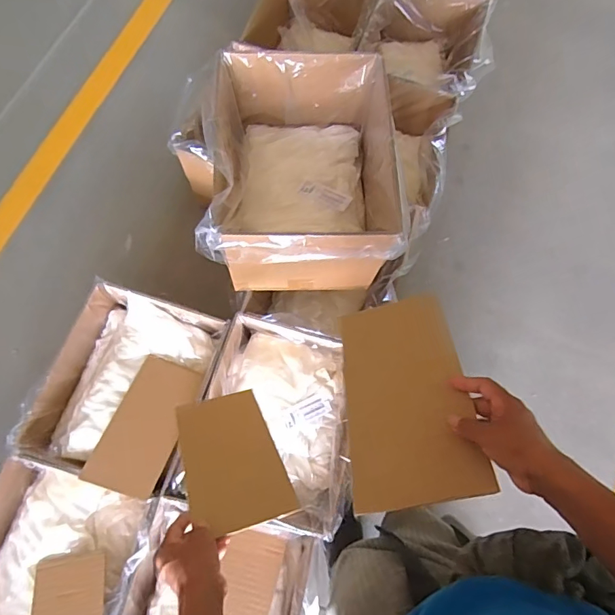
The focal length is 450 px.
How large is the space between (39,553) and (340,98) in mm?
1120

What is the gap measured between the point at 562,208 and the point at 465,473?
1.22 m

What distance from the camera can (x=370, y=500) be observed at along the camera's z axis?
1.569 ft

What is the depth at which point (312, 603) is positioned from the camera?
2.791 ft

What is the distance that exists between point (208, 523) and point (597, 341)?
4.051ft

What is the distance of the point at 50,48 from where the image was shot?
1.62 meters

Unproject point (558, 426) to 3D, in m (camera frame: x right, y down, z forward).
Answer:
(0.699, 0.331, 1.237)

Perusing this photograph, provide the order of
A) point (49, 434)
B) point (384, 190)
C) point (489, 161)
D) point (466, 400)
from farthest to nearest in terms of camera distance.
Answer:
point (489, 161) → point (49, 434) → point (384, 190) → point (466, 400)

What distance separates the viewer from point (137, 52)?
60.38 inches

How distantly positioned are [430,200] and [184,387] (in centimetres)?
76.5

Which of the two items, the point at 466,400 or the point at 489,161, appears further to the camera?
the point at 489,161

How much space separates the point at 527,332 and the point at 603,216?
0.45m

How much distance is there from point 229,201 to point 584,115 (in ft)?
4.89

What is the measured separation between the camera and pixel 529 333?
1.31 metres

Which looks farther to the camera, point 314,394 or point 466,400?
point 314,394

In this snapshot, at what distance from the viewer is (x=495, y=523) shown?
1.13 m

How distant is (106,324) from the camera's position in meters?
1.09

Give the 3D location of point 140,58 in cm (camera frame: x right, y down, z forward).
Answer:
(-57.1, -84.9, 152.1)

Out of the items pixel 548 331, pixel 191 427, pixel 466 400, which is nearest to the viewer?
pixel 466 400

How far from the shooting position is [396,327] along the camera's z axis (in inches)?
24.34

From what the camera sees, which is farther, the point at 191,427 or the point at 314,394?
the point at 314,394

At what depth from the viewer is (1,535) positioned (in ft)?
3.04

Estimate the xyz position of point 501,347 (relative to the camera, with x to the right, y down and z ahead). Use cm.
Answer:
(56.4, 11.5, 129.1)
